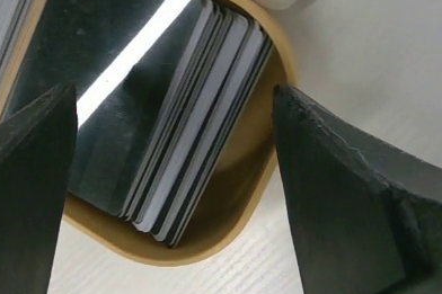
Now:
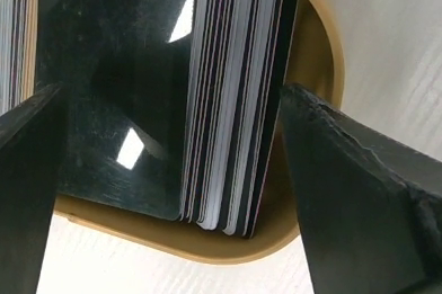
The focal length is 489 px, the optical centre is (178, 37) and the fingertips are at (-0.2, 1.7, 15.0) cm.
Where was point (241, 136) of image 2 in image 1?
[195, 157]
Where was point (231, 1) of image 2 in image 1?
[222, 40]
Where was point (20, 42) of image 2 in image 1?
[22, 18]
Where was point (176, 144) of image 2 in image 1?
[137, 149]
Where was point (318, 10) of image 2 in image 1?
[286, 69]
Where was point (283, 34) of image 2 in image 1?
[255, 80]
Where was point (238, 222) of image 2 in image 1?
[169, 231]
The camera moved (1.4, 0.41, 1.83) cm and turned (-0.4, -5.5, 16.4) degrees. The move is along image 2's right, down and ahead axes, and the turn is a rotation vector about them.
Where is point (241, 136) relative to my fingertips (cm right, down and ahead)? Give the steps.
Match in image 1: (195, 157)
Lens distortion: small
Without the rotation = (195, 157) rotated by (0.4, 5.5, -16.4) degrees = (275, 138)
Shift in x = 275 - 241 = 34 px
Pixels from centre = 275 - 178 = 97 px
Depth = (focal length * move right - pixels from centre * move ahead) / shift = (489 * 1.4 - 97 * 1.83) / 34 = (684.6 - 177.51) / 34 = 507.09 / 34 = 14.9 cm
Right of the camera = (x - centre x) * depth / focal length = (241 - 178) * 14.9 / 489 = 1.9 cm
Down from the camera = (y - centre y) * depth / focal length = (136 - 37) * 14.9 / 489 = 3.0 cm
From the fingertips = (right, down, depth) - fingertips = (1.9, 3.0, 14.9) - (-0.2, 1.7, 15.0) = (2.1, 1.3, -0.1) cm
Between the fingers? maybe
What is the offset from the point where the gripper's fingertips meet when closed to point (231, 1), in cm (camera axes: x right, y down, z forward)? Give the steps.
Match in image 1: (222, 40)
Lens distortion: small
Without the rotation = (222, 40) rotated by (0.4, 5.5, -16.4) degrees = (268, 17)
Shift in x = 268 - 231 = 37 px
Pixels from centre = 268 - 178 = 90 px
Depth = (focal length * move right - pixels from centre * move ahead) / shift = (489 * 1.4 - 90 * 1.83) / 37 = (684.6 - 164.7) / 37 = 519.9 / 37 = 14.1 cm
Right of the camera = (x - centre x) * depth / focal length = (231 - 178) * 14.1 / 489 = 1.5 cm
Down from the camera = (y - centre y) * depth / focal length = (1 - 37) * 14.1 / 489 = -1.0 cm
From the fingertips = (right, down, depth) - fingertips = (1.5, -1.0, 14.1) - (-0.2, 1.7, 15.0) = (1.7, -2.7, -0.9) cm
Between the fingers? no
